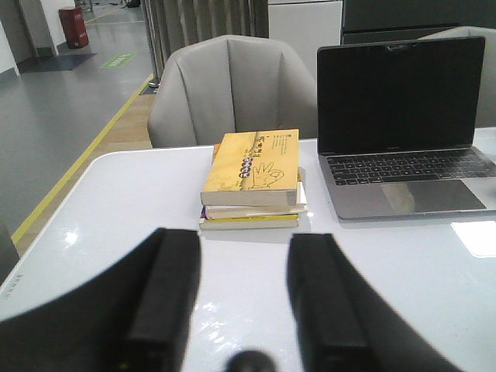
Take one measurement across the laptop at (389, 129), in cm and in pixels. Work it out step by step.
True span ~ 29.8 cm
Opposite edges: (318, 134), (474, 124)
Span in the image = sqrt((474 - 318)**2 + (134 - 124)**2) = 156 px
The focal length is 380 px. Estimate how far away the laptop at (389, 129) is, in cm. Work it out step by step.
Distance from the camera = focal length * true span / span in the image = 380 * 29.8 / 156 = 72.6 cm
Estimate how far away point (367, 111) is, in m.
0.729
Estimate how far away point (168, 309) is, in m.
0.083
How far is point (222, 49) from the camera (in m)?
1.074
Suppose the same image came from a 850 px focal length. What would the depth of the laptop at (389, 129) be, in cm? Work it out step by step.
Distance from the camera = focal length * true span / span in the image = 850 * 29.8 / 156 = 162.4 cm
